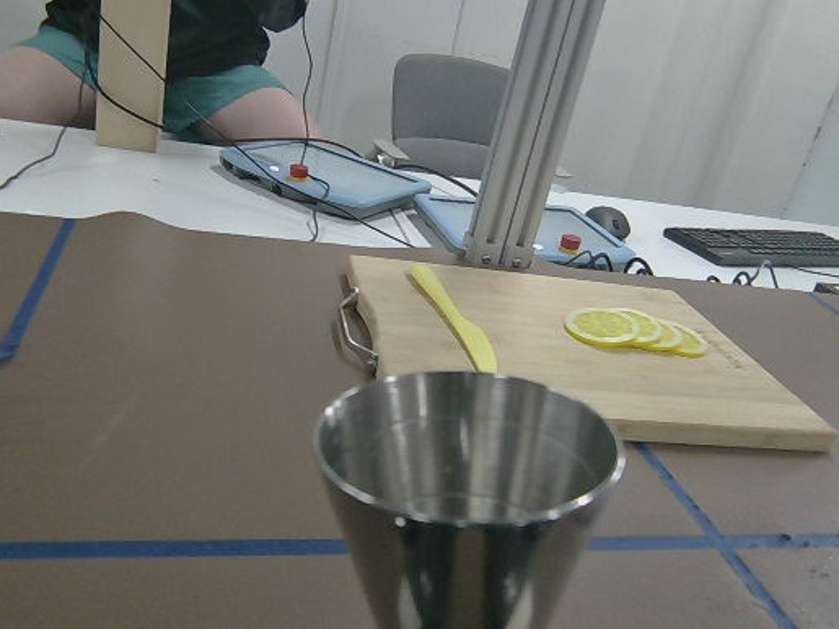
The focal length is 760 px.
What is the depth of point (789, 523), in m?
0.456
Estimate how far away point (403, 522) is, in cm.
10.1
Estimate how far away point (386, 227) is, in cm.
112.6
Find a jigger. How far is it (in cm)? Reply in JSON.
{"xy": [468, 479], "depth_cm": 14.6}
